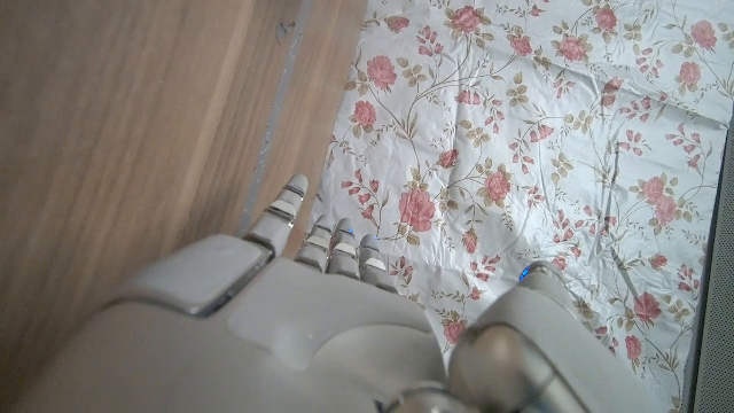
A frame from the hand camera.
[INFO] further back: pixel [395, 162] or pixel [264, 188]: Pixel [395, 162]
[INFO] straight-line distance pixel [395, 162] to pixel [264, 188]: 0.324 m
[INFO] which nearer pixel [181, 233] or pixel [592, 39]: Pixel [181, 233]
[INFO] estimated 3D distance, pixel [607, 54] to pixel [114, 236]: 0.846 m
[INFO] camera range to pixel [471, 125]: 0.542 m
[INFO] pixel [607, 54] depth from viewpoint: 0.562 m
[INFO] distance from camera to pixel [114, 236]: 0.112 m
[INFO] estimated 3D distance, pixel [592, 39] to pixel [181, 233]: 0.812 m
